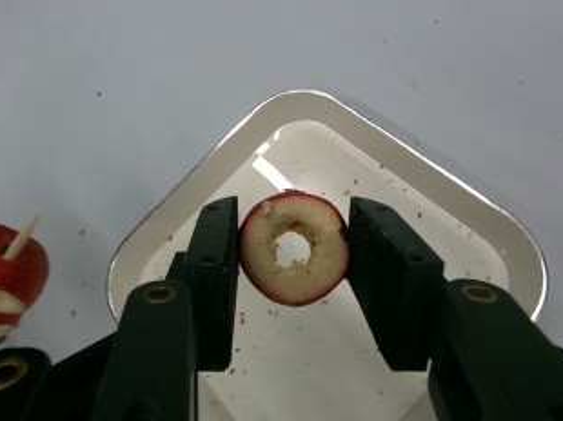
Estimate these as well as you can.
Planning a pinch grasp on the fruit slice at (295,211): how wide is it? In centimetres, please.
It's about 2.3 cm across.
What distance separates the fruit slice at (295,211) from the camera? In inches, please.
Approximately 3.3 in.
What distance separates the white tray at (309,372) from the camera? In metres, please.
0.167 m, roughly.
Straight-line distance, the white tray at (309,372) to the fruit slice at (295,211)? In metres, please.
My estimate is 0.109 m.
